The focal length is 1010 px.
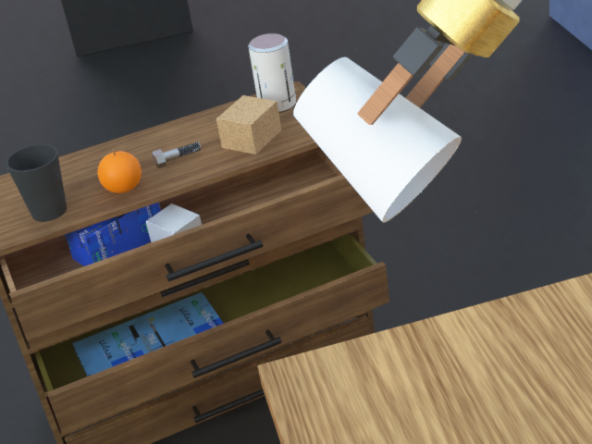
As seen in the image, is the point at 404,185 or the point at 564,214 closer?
the point at 404,185

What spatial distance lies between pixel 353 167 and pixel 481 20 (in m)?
0.145

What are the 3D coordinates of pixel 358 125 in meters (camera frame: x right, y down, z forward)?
(0.046, -0.072, 0.747)

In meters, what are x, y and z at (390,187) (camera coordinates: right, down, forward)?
(0.070, -0.026, 0.738)

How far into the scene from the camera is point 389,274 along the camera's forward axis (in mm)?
2108

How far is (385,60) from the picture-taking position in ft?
9.584

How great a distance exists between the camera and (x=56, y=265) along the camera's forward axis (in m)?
1.606

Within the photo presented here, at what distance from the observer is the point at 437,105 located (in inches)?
104.94

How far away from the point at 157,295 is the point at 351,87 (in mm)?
945

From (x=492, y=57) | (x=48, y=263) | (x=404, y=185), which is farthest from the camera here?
(x=492, y=57)

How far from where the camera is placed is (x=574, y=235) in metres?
2.133

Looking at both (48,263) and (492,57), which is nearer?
(48,263)

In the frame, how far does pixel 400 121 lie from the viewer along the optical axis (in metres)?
0.744

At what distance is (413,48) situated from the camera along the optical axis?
70.1 centimetres

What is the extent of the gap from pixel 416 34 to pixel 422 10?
2.0 cm

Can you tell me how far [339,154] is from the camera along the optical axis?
0.761 meters

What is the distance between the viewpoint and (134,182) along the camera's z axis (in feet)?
5.122

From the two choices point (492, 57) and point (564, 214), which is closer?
point (564, 214)

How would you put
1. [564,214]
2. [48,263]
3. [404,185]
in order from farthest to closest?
[564,214], [48,263], [404,185]

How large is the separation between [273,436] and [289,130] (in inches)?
21.29

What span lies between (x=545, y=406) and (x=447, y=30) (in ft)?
1.333

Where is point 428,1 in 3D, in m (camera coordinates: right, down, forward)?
(0.093, -0.155, 0.704)

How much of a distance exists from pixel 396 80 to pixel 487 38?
2.92 inches
